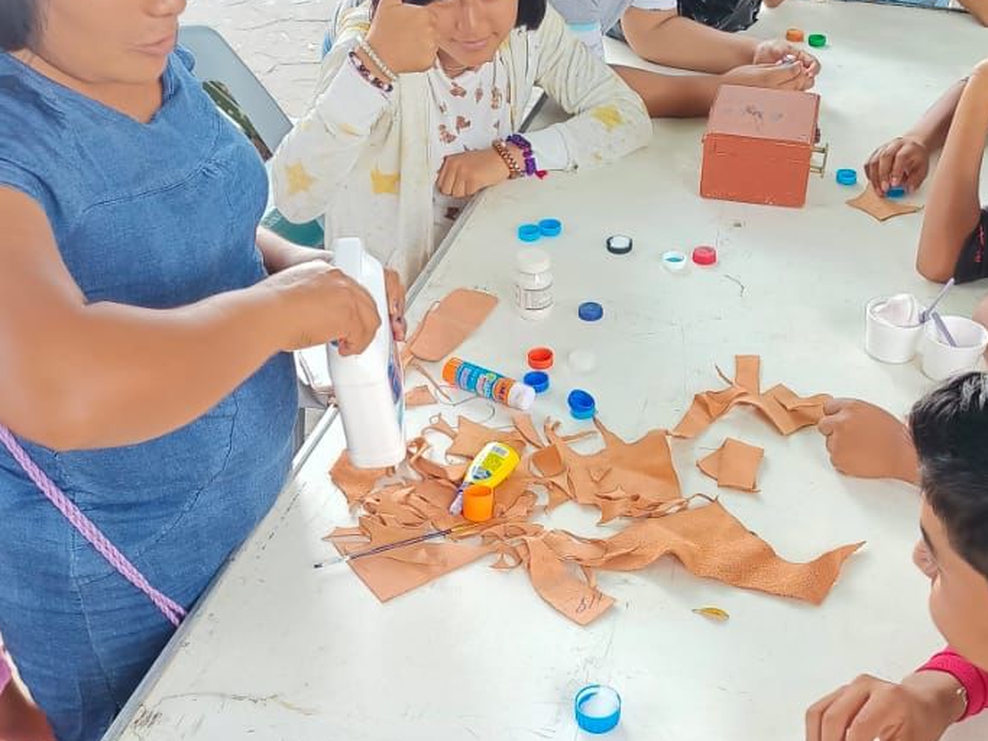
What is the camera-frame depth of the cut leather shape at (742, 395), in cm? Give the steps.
Edge pixels: (690, 403), (830, 397)
True size parallel to the image plane ≈ 17.3 cm
Size in the image = √((830 − 690)² + (403 − 397)²) = 140 px
Focal length ≈ 1210 px
Depth = focal length × true size ÷ size in the image = 1210 × 17.3 ÷ 140 = 149.5 cm
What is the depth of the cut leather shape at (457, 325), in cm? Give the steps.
Edge pixels: (409, 360), (483, 291)
True size parallel to the image plane ≈ 13.7 cm
Size in the image = √((483 − 409)² + (360 − 291)²) = 101 px
Depth = focal length × true size ÷ size in the image = 1210 × 13.7 ÷ 101 = 164.1 cm
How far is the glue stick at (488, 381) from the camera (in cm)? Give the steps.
Edge pixels: (441, 367), (534, 402)
True size parallel to the image plane ≈ 12.3 cm
Size in the image = √((534 − 441)² + (402 − 367)²) = 99 px
Depth = focal length × true size ÷ size in the image = 1210 × 12.3 ÷ 99 = 150.3 cm
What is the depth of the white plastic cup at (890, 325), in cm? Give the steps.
Edge pixels: (894, 294), (894, 365)
True size parallel to the image plane ≈ 9.4 cm
Size in the image = 365 − 294 = 71 px
Depth = focal length × true size ÷ size in the image = 1210 × 9.4 ÷ 71 = 160.2 cm
